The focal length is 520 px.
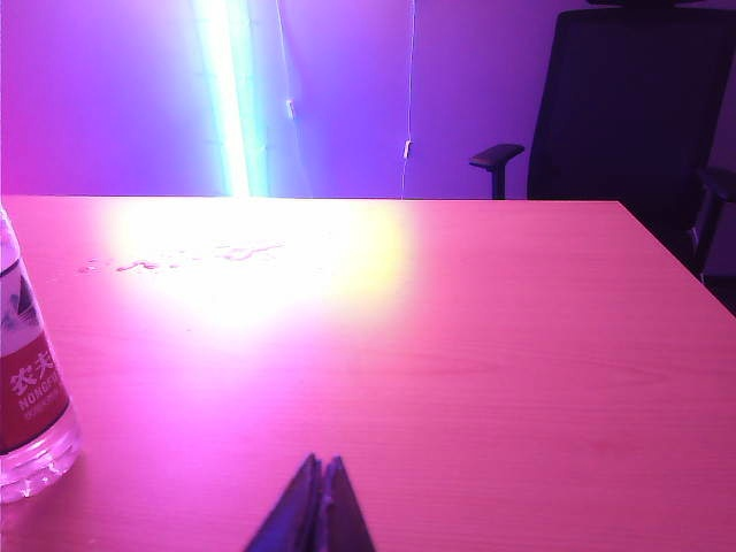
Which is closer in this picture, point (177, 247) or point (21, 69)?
point (177, 247)

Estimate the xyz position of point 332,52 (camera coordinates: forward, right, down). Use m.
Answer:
(1.658, -0.132, -0.701)

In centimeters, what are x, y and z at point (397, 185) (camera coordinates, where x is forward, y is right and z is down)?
(184.8, 8.0, -31.4)

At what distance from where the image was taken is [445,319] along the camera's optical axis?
0.457m

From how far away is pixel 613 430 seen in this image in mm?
334

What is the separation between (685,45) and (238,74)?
1.301m

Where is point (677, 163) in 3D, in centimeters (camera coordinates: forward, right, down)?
(146.7, 84.7, -30.9)

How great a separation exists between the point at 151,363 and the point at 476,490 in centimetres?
25.7

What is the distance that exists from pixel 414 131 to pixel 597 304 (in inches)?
54.44

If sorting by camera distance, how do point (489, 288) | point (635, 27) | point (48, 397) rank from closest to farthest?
point (48, 397) < point (489, 288) < point (635, 27)

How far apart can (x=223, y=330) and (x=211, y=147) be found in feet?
4.955

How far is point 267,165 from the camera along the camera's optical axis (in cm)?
182.1

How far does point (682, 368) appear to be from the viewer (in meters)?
0.391

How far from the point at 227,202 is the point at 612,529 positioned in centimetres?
62.2

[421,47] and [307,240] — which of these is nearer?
[307,240]

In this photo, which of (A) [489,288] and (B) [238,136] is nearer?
(A) [489,288]

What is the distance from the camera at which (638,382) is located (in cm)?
37.7

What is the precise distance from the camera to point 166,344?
0.423 meters

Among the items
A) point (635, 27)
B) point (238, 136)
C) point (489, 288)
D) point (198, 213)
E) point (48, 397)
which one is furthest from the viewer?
point (238, 136)

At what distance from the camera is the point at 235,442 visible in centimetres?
32.7

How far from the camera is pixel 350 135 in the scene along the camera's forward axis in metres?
1.774

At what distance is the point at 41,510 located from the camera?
0.282 meters

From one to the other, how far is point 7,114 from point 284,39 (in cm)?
96.9
